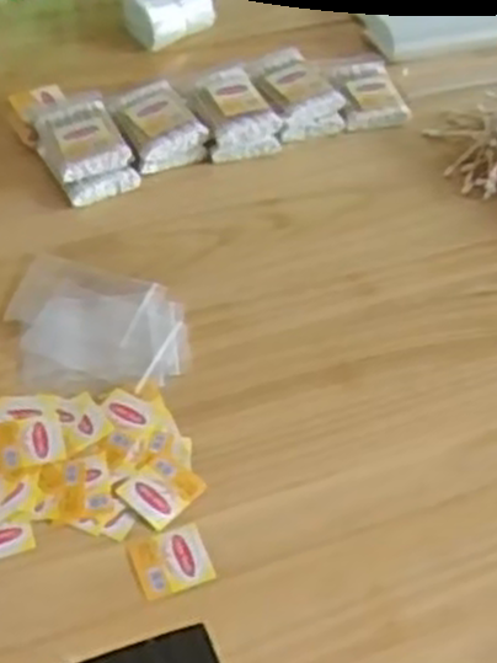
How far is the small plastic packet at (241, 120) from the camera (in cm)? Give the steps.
Opposite edges: (221, 69), (253, 157)
Physical size ≈ 7.8 cm
Size in the image = √((253 − 221)² + (157 − 69)²) = 94 px
Focal length ≈ 980 px
Distance from the camera = focal length × physical size ÷ size in the image = 980 × 7.8 ÷ 94 = 81.3 cm
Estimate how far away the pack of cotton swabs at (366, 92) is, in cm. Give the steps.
Opposite edges: (363, 61), (380, 128)
Physical size ≈ 6.0 cm
Size in the image = √((380 − 363)² + (128 − 61)²) = 69 px
Distance from the camera = focal length × physical size ÷ size in the image = 980 × 6.0 ÷ 69 = 85.2 cm
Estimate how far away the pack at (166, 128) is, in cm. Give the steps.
Opposite edges: (143, 85), (181, 166)
Physical size ≈ 7.3 cm
Size in the image = √((181 − 143)² + (166 − 85)²) = 89 px
Distance from the camera = focal length × physical size ÷ size in the image = 980 × 7.3 ÷ 89 = 80.4 cm
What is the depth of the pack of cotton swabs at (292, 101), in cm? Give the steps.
Opposite edges: (283, 49), (321, 136)
Physical size ≈ 8.2 cm
Size in the image = √((321 − 283)² + (136 − 49)²) = 95 px
Distance from the camera = focal length × physical size ÷ size in the image = 980 × 8.2 ÷ 95 = 84.6 cm
